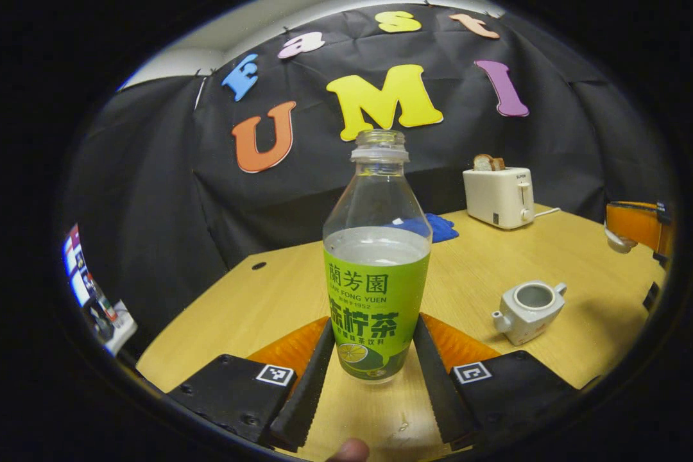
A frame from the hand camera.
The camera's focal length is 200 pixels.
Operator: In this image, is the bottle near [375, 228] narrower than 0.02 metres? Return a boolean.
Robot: false
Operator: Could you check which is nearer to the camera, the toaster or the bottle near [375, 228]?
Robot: the bottle
